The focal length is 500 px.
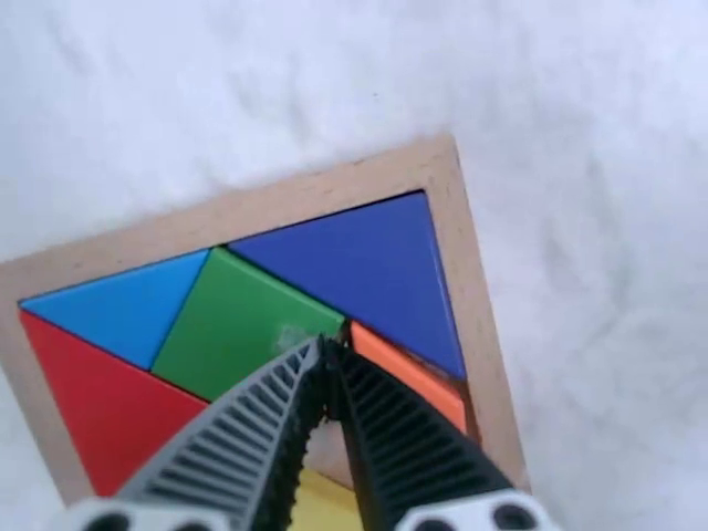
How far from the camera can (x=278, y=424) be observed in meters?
0.096

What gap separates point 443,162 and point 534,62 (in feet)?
0.100

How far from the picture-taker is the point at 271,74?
115 millimetres

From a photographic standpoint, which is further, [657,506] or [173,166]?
[657,506]

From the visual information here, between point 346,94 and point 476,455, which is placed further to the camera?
point 346,94

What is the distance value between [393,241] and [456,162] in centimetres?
2.4

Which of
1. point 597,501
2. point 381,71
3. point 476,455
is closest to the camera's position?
point 476,455

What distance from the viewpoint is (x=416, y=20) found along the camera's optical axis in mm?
113

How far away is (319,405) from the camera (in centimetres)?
11.7

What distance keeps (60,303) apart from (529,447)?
0.409 feet

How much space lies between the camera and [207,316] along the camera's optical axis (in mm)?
120

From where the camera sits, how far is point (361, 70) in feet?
0.379

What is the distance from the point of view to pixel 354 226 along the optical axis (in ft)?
0.386

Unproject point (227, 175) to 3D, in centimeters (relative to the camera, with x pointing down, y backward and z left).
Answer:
(-2.2, -12.0, 3.0)

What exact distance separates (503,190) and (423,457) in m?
0.066

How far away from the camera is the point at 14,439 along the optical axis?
0.133m

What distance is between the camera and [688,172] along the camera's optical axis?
0.397ft

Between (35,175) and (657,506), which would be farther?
(657,506)

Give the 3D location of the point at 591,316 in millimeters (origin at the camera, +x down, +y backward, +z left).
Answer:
(13, -128, -60)

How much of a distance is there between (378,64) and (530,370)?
0.085 metres

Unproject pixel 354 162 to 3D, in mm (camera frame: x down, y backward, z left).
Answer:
(-24, -115, 0)

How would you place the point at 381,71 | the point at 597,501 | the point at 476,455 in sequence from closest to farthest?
the point at 476,455
the point at 381,71
the point at 597,501

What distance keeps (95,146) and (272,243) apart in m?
0.047
